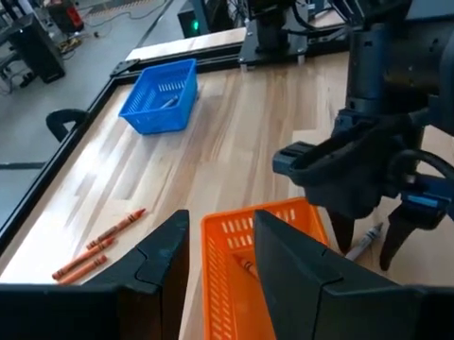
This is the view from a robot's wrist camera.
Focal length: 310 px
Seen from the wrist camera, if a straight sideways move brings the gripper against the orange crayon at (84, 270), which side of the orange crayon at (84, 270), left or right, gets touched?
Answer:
right
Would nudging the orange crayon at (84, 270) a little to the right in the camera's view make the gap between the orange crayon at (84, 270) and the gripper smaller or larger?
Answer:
smaller
